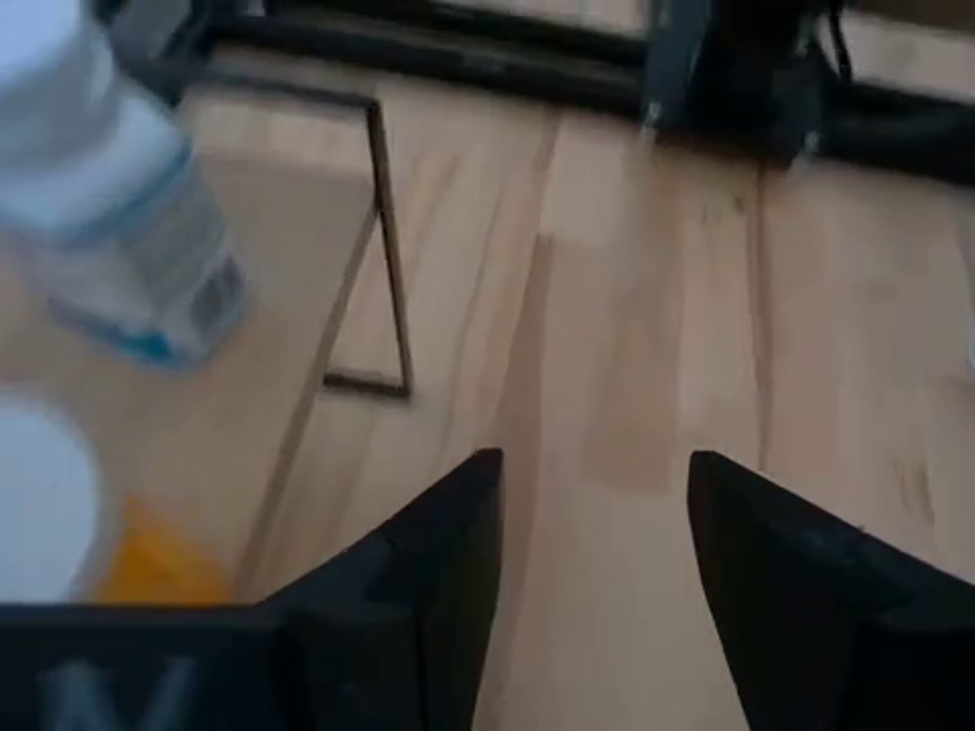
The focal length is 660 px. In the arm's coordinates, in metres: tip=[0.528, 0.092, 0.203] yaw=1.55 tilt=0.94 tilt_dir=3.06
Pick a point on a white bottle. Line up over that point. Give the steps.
White bottle: pixel (35, 133)
Where the gripper would land: (533, 683)
Gap right in the image ≈ -0.103 m
Gap up in the image ≈ 0.055 m
Image right, in the arm's axes = (cos(yaw), sin(yaw)) = (cos(1.55), sin(1.55)) = (0.021, 1.000)
Image up, in the arm's axes = (-sin(yaw), cos(yaw)) = (-1.000, 0.021)
Move = gap right × image right + gap up × image up = -0.103 × (0.021, 1.000) + 0.055 × (-1.000, 0.021) = (-0.057, -0.102) m
Target = tip + move = (0.528, 0.092) + (-0.057, -0.102) = (0.471, -0.010) m
Length of the move = √((-0.057)² + (-0.102)²) = 0.117 m
Lined up before the move (within 0.02 m)? 0.117 ≥ 0.02, so no
